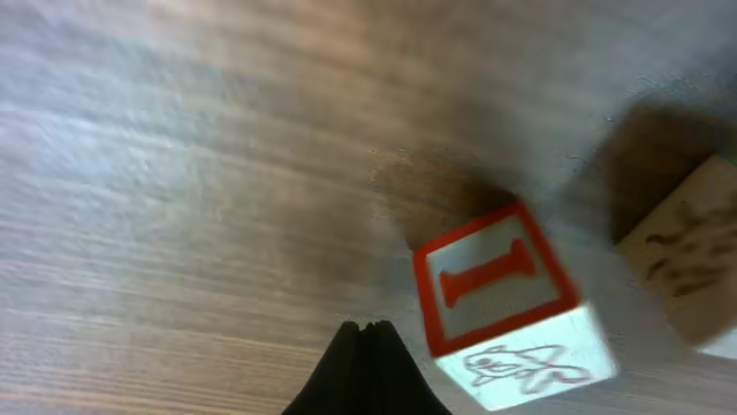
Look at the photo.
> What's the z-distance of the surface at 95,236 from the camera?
87 millimetres
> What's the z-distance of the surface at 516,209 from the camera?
83 millimetres
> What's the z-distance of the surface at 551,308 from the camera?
64 millimetres
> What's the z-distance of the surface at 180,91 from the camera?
66 millimetres
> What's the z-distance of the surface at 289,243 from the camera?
91 millimetres
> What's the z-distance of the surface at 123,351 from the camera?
117 millimetres
